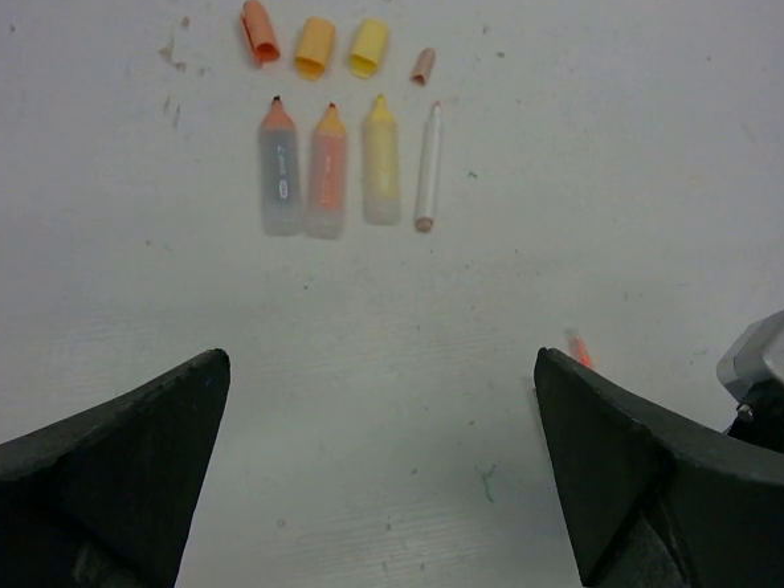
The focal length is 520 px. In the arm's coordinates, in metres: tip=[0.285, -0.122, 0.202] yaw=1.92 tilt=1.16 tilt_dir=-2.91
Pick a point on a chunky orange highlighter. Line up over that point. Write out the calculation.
Chunky orange highlighter: at (327, 167)
Going straight down, the gripper lands at: (320, 400)
Error right in the picture ≈ -0.005 m
Error up in the picture ≈ 0.157 m
Picture right, in the arm's axes = (cos(yaw), sin(yaw)) = (cos(1.92), sin(1.92)) = (-0.342, 0.940)
Picture up, in the arm's axes = (-sin(yaw), cos(yaw)) = (-0.940, -0.342)
Move = error right * picture right + error up * picture up = -0.005 * (-0.342, 0.940) + 0.157 * (-0.940, -0.342) = (-0.146, -0.058) m
Goal = tip + move = (0.285, -0.122) + (-0.146, -0.058) = (0.139, -0.180) m
Distance to move = sqrt((-0.146)^2 + (-0.058)^2) = 0.157 m
Already lined up (within 0.02 m)? 0.157 >= 0.02, so no
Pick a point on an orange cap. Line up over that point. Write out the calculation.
Orange cap: at (264, 44)
Going straight down, the gripper lands at: (320, 400)
Error right in the picture ≈ -0.057 m
Error up in the picture ≈ 0.251 m
Picture right, in the arm's axes = (cos(yaw), sin(yaw)) = (cos(1.92), sin(1.92)) = (-0.342, 0.940)
Picture up, in the arm's axes = (-sin(yaw), cos(yaw)) = (-0.940, -0.342)
Move = error right * picture right + error up * picture up = -0.057 * (-0.342, 0.940) + 0.251 * (-0.940, -0.342) = (-0.216, -0.139) m
Goal = tip + move = (0.285, -0.122) + (-0.216, -0.139) = (0.069, -0.261) m
Distance to move = sqrt((-0.216)^2 + (-0.139)^2) = 0.257 m
Already lined up (within 0.02 m)? 0.257 >= 0.02, so no
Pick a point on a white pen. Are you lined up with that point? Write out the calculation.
White pen: at (431, 154)
Going straight down, the gripper lands at: (320, 400)
Error right in the picture ≈ 0.074 m
Error up in the picture ≈ 0.187 m
Picture right, in the arm's axes = (cos(yaw), sin(yaw)) = (cos(1.92), sin(1.92)) = (-0.342, 0.940)
Picture up, in the arm's axes = (-sin(yaw), cos(yaw)) = (-0.940, -0.342)
Move = error right * picture right + error up * picture up = 0.074 * (-0.342, 0.940) + 0.187 * (-0.940, -0.342) = (-0.201, 0.006) m
Goal = tip + move = (0.285, -0.122) + (-0.201, 0.006) = (0.084, -0.116) m
Distance to move = sqrt((-0.201)^2 + 0.006^2) = 0.201 m
Lined up (within 0.02 m)? 0.201 >= 0.02, so no
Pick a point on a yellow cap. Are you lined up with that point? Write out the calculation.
Yellow cap: at (372, 37)
Going straight down, the gripper lands at: (320, 400)
Error right in the picture ≈ 0.022 m
Error up in the picture ≈ 0.271 m
Picture right, in the arm's axes = (cos(yaw), sin(yaw)) = (cos(1.92), sin(1.92)) = (-0.342, 0.940)
Picture up, in the arm's axes = (-sin(yaw), cos(yaw)) = (-0.940, -0.342)
Move = error right * picture right + error up * picture up = 0.022 * (-0.342, 0.940) + 0.271 * (-0.940, -0.342) = (-0.262, -0.072) m
Goal = tip + move = (0.285, -0.122) + (-0.262, -0.072) = (0.023, -0.194) m
Distance to move = sqrt((-0.262)^2 + (-0.072)^2) = 0.272 m
Lined up (within 0.02 m)? 0.272 >= 0.02, so no
